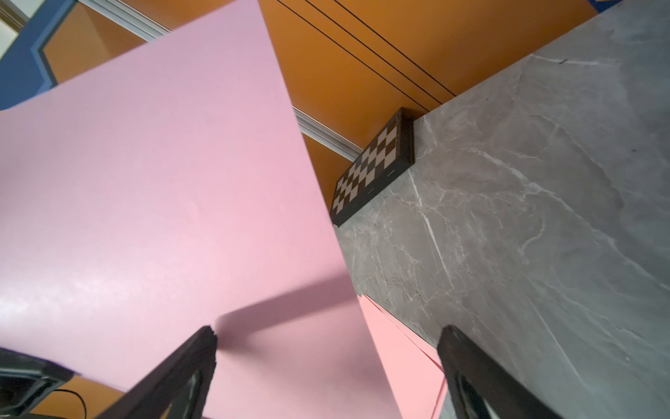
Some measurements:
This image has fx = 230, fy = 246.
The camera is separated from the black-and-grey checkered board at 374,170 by 55.7 cm.
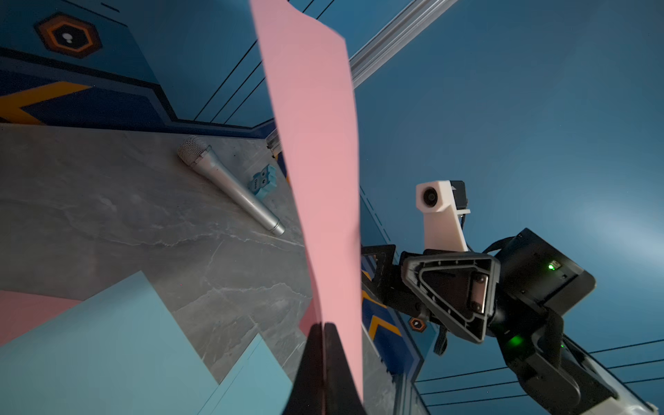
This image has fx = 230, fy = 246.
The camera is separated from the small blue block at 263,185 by 45.2 cm.
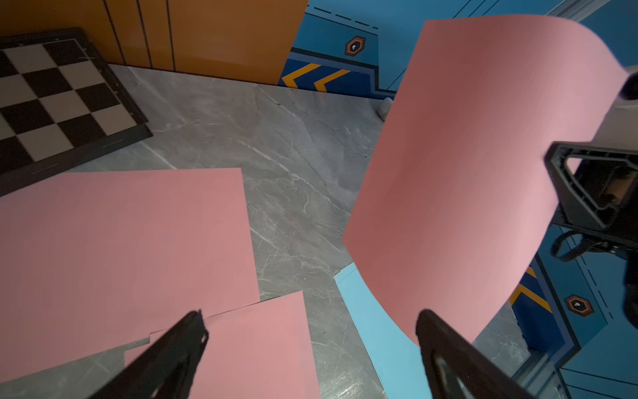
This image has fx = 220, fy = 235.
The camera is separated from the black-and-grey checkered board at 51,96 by 27.6 cm.
